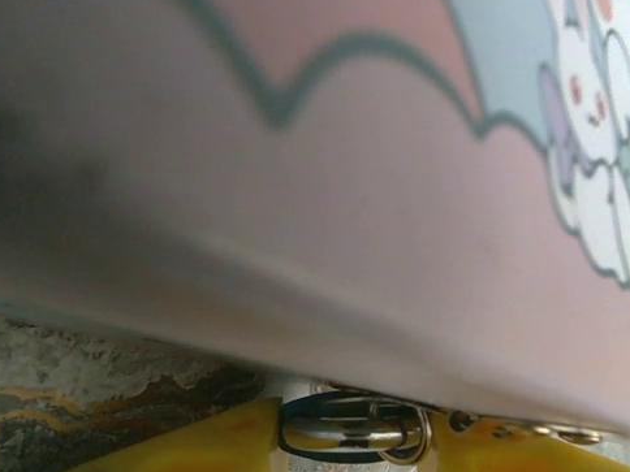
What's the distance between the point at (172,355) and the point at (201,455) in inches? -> 1
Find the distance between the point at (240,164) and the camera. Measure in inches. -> 1
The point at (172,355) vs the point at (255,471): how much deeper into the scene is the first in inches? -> 1
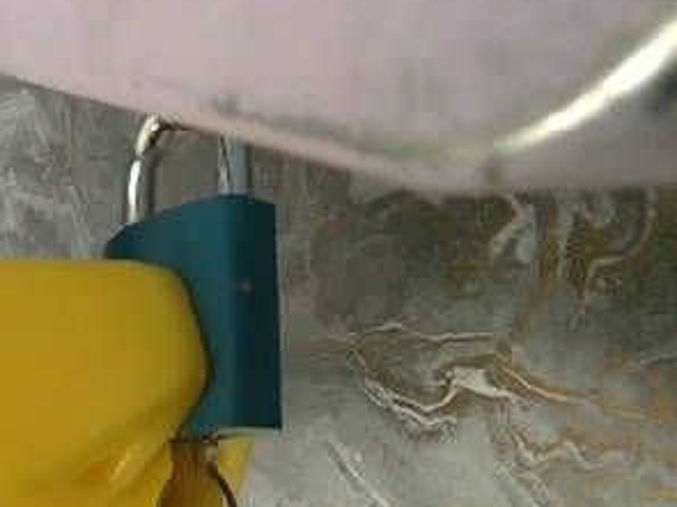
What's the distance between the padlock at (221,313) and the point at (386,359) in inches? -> 2
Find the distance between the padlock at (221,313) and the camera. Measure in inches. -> 4
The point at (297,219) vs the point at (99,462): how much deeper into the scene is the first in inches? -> 3
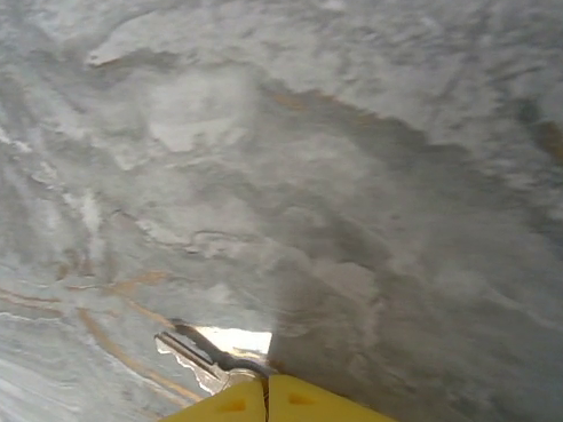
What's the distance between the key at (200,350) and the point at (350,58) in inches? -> 3
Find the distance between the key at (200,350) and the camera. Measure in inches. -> 4
